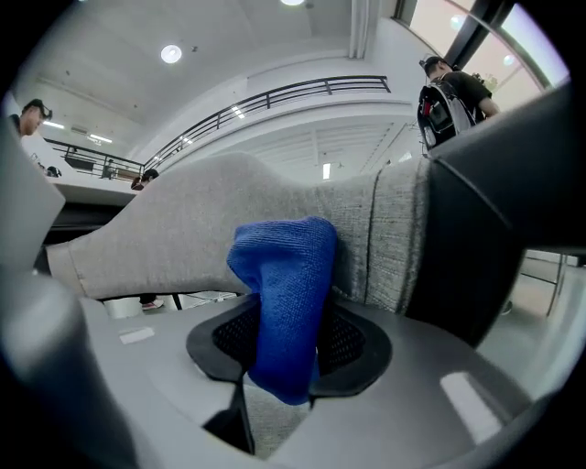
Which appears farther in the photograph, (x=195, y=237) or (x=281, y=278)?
(x=195, y=237)

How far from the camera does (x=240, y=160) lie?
9.00 inches

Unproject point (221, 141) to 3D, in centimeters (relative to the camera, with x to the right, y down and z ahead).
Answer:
(-144.6, -182.2, 237.2)

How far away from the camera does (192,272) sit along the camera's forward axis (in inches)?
7.81

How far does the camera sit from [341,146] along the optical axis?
3221 mm

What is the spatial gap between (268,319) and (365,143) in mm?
4279

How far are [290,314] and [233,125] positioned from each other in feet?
10.511

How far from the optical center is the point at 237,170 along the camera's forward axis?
22.4cm

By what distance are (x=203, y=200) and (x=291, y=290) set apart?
9.38 inches

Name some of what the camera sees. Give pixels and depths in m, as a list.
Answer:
- blue cloth [282, 294]: 0.072 m

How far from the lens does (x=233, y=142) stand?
231.1 centimetres

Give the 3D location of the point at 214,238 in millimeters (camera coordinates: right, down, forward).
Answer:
(-126, 13, 209)

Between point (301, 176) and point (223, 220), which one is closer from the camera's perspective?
point (223, 220)

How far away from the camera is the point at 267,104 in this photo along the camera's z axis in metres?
2.318

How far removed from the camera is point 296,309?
0.071 m

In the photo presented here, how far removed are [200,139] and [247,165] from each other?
3.492m

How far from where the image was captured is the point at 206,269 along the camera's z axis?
0.200 metres

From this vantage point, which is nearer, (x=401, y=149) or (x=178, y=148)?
(x=401, y=149)
